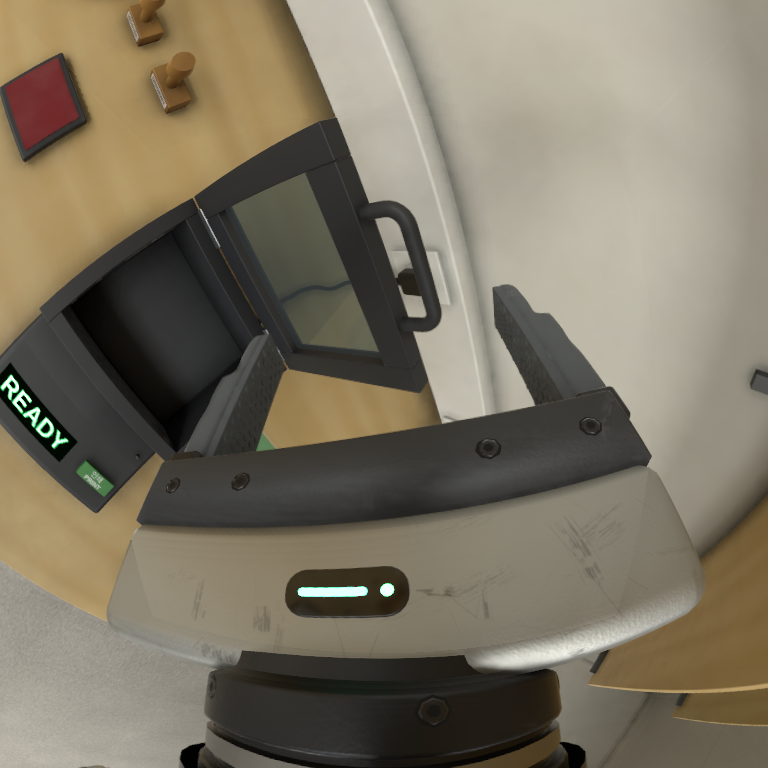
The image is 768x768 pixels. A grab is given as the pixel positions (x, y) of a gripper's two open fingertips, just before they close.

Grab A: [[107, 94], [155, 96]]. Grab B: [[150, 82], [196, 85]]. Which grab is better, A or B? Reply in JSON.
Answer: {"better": "B", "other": "misses"}

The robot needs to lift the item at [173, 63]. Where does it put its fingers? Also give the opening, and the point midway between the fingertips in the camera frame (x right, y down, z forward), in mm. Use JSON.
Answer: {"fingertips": [[156, 70], [195, 82]], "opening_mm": 49, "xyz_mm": [-216, -320, 205]}

